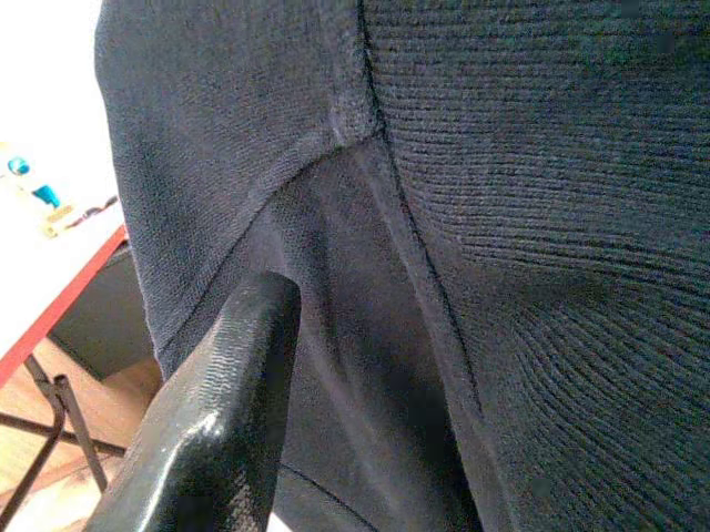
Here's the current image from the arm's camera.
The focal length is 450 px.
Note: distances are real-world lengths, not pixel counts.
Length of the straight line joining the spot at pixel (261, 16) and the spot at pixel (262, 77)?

Roughly 1.0cm in a straight line.

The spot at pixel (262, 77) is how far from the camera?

8.2cm.

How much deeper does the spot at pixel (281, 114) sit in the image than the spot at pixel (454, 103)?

The spot at pixel (281, 114) sits 2.3cm further back.

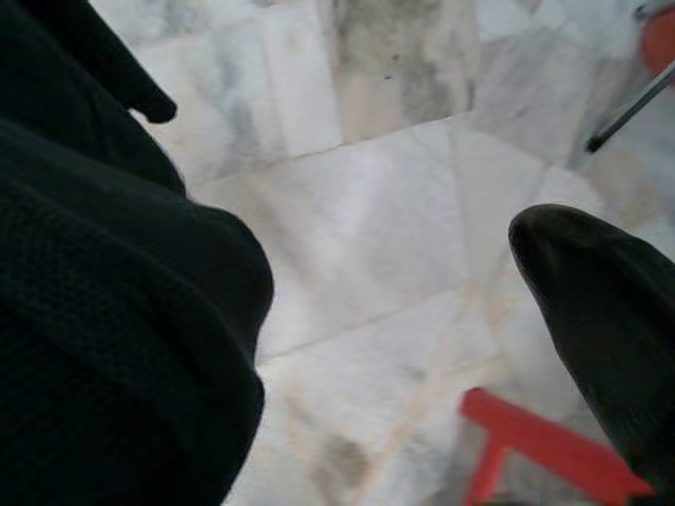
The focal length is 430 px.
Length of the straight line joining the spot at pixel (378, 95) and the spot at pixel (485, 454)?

Roughly 63.6cm in a straight line.

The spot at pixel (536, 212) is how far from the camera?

9.4cm.

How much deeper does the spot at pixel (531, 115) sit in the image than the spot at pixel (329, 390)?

The spot at pixel (531, 115) sits 17.2cm further back.

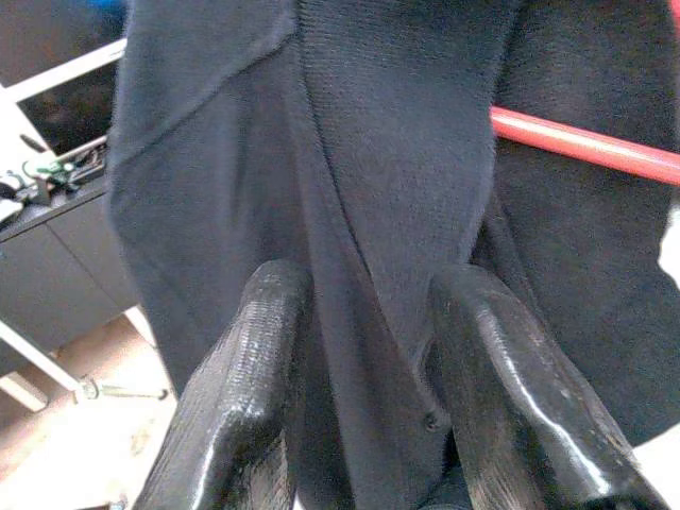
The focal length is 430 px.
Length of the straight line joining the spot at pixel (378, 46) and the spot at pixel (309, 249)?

Roughly 6.3cm in a straight line.

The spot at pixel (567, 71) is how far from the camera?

12.4cm.

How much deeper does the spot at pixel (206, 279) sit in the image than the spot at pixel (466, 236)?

The spot at pixel (206, 279) sits 3.6cm further back.

